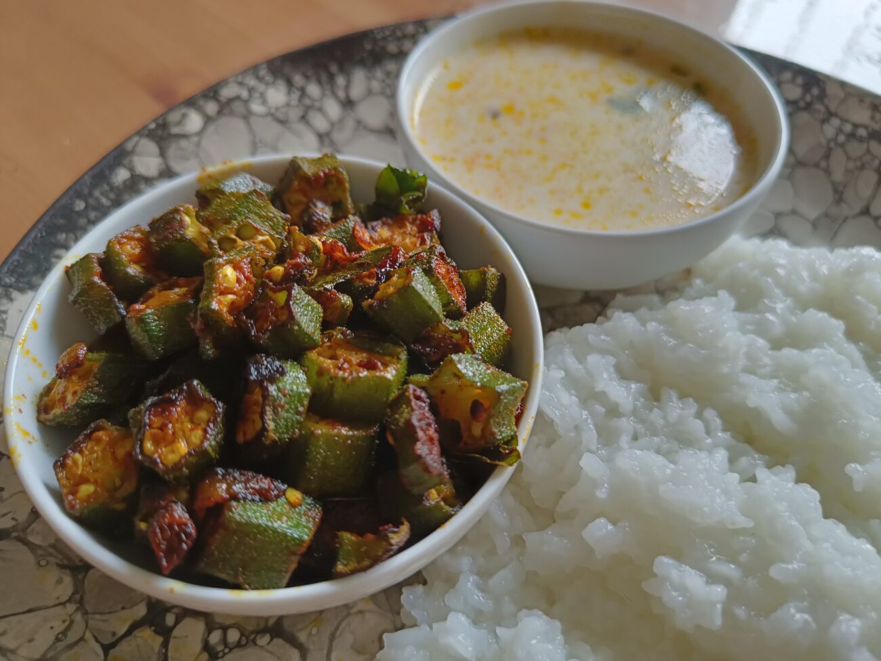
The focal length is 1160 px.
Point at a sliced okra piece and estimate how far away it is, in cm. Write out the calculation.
Pixel: (253, 528)
Edge pixels: (196, 494), (300, 556)
Span in pixels = √((300 − 196)² + (556 − 494)²) = 121 px
Real span ≈ 2.2 cm
Distance = focal length × real span ÷ span in pixels = 1160 × 2.2 ÷ 121 = 21.1 cm
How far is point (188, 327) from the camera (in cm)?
22.9
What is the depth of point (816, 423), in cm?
26.7
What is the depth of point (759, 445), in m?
0.272
